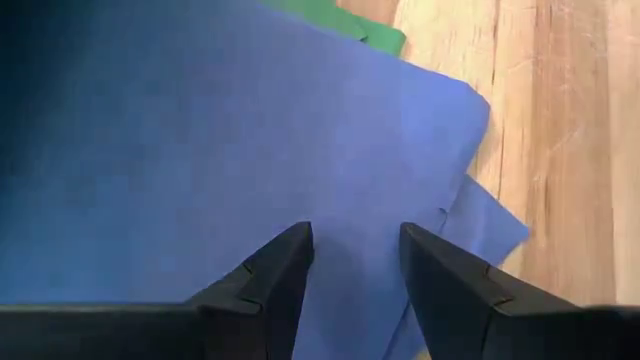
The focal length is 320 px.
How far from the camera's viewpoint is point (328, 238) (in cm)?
11.6

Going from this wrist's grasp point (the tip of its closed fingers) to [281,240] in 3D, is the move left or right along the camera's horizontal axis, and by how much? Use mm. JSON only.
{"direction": "left", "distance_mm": 21}

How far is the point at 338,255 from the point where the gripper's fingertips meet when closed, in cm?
0.9

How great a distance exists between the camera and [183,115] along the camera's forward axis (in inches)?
5.19

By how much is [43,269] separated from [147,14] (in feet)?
0.377

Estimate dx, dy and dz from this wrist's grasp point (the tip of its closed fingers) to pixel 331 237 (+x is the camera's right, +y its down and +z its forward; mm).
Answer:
(-7, 0, 7)

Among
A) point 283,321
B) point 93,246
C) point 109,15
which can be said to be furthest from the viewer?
point 109,15

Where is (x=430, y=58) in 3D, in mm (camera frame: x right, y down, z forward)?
(46, -53, 137)

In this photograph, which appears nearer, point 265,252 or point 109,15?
point 265,252

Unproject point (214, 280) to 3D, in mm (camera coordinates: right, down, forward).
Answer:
(-38, 34, 114)

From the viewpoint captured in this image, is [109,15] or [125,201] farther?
[109,15]

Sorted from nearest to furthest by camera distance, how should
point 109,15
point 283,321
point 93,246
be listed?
point 283,321 < point 93,246 < point 109,15

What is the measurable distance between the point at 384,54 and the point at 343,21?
0.086 ft

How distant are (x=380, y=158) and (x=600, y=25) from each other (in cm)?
11.7

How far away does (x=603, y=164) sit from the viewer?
0.396 ft

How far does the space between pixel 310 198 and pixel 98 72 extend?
0.357 feet

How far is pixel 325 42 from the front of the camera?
0.137 meters

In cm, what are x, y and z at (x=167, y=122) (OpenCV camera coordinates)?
(-6.3, -2.5, 13.1)

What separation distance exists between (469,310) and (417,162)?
66mm

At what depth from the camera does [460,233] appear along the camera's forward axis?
114mm

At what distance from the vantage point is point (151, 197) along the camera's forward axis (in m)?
0.123

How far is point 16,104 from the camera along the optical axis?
13.6 cm

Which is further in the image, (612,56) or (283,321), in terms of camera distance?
(612,56)

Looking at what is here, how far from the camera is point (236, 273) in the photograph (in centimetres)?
6.9

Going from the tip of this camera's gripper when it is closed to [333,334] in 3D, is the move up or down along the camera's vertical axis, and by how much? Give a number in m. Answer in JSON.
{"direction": "down", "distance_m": 0.031}

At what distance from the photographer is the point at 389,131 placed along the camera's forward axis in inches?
4.91
